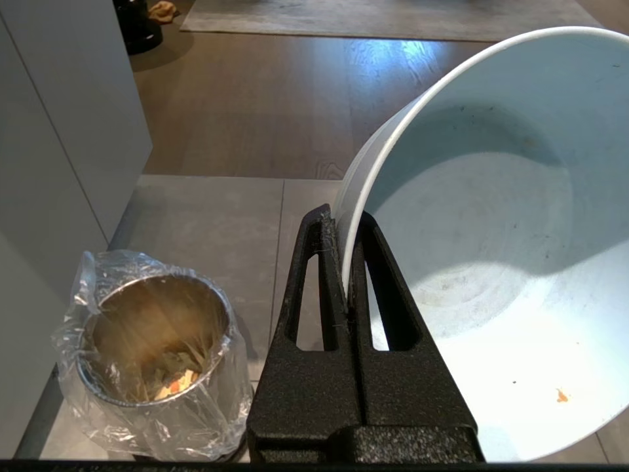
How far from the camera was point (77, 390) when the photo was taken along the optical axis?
499 millimetres

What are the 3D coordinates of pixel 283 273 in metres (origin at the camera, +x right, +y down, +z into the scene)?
(-0.075, 0.087, 0.986)

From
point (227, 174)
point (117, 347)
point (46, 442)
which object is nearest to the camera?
point (117, 347)

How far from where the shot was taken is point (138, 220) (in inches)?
42.10

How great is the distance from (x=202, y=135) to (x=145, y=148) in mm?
297

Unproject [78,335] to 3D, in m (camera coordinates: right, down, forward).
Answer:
(-0.303, 0.128, 0.531)

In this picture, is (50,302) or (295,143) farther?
(295,143)

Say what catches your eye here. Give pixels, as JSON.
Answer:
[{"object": "scraps", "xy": [177, 383]}]

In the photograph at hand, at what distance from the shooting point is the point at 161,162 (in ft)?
4.042

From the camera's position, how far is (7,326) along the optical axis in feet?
1.929

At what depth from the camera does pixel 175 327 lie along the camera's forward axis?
0.682m

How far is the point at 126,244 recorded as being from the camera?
1014 mm

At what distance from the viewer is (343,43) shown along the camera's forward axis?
6.014 feet

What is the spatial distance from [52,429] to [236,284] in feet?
1.446

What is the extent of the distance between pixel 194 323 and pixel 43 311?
0.249 m

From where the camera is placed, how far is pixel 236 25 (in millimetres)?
1876

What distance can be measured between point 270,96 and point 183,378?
1.070 metres
